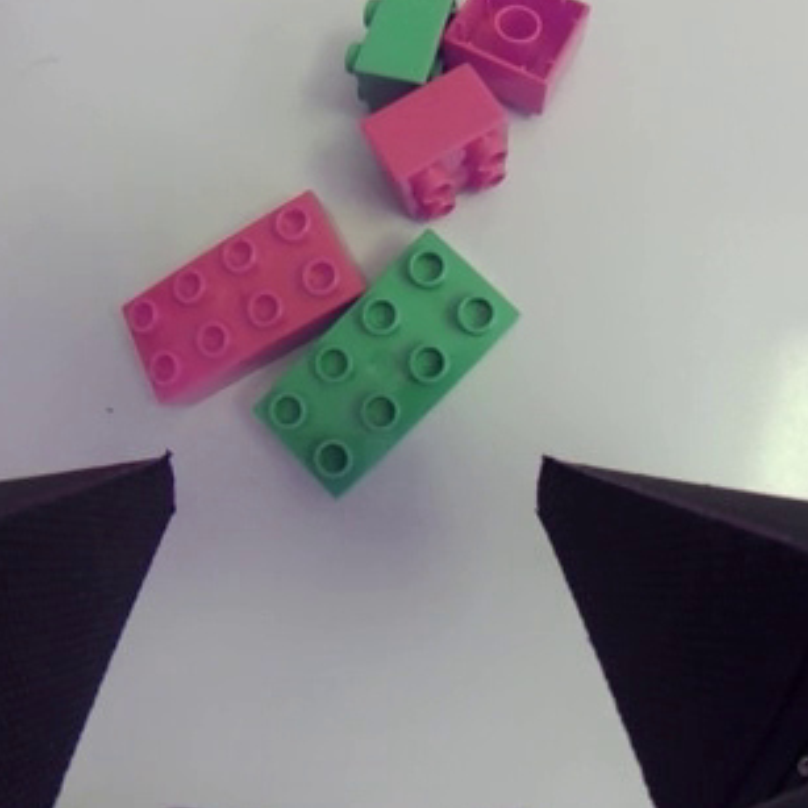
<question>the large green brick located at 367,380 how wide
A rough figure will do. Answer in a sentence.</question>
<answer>A gripper closing on the large green brick located at 367,380 needs an opening of about 3cm.</answer>
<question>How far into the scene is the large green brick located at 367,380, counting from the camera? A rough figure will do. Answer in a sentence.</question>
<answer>In camera coordinates, the large green brick located at 367,380 has a depth of 14cm.</answer>
